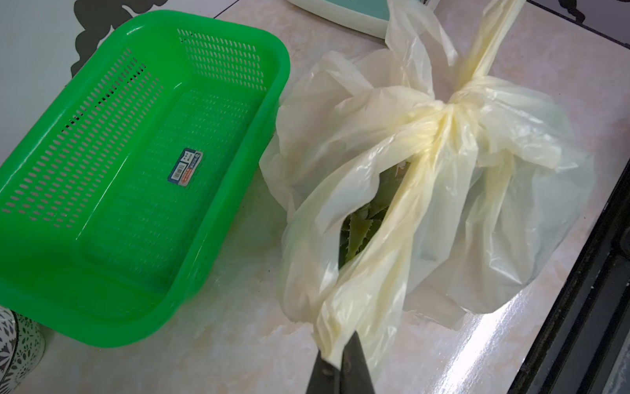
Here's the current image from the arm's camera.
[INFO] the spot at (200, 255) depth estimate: 10.6 inches
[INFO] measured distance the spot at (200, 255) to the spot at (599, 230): 19.1 inches
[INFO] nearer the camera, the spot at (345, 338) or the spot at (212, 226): The spot at (345, 338)
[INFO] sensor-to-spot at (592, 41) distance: 16.4 inches
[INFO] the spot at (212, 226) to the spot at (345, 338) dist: 8.8 inches
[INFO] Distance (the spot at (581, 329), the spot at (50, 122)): 26.0 inches
